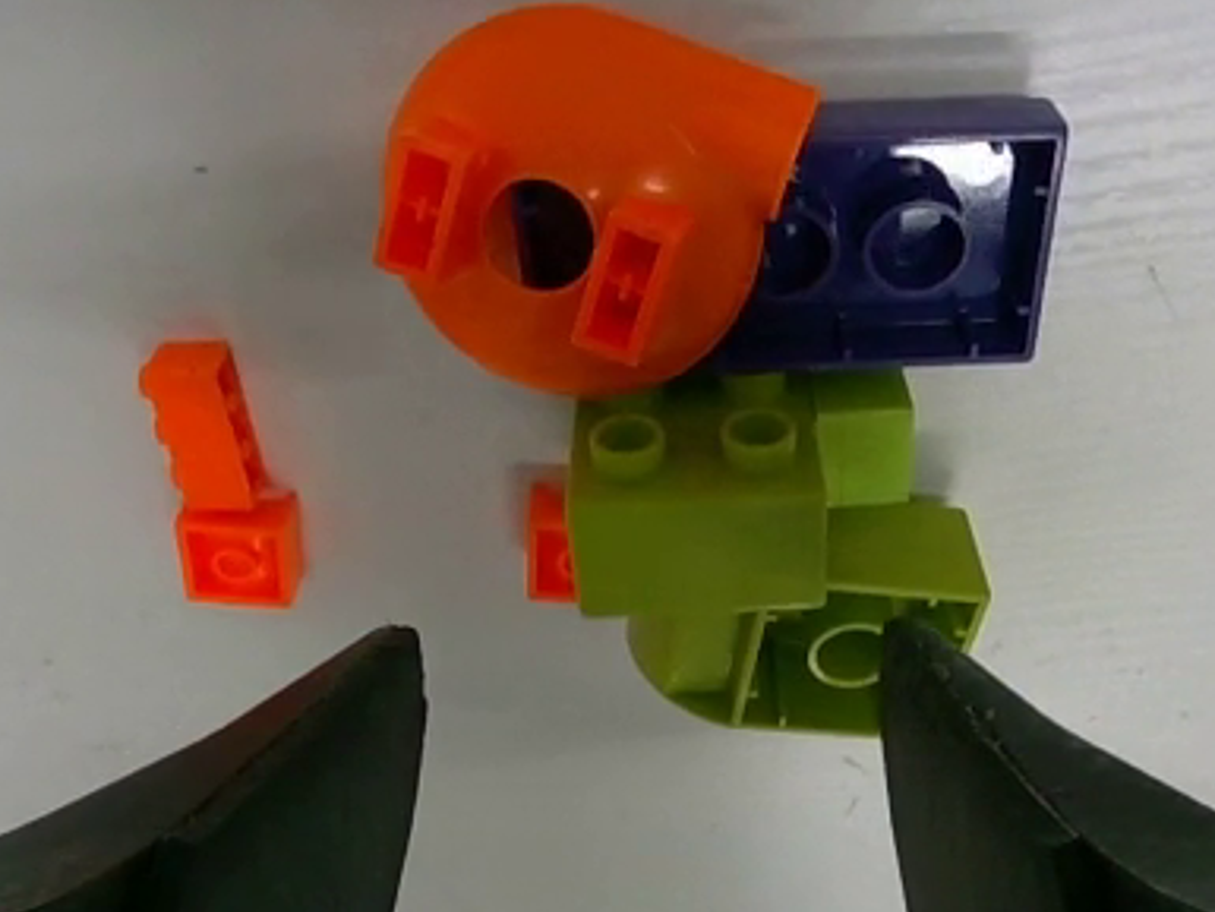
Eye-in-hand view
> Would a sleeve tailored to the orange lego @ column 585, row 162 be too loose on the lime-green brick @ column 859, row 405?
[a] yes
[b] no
a
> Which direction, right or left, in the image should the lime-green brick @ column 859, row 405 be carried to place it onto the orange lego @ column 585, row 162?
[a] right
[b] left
b
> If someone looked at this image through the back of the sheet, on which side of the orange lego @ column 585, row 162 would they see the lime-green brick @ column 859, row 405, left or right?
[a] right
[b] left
b
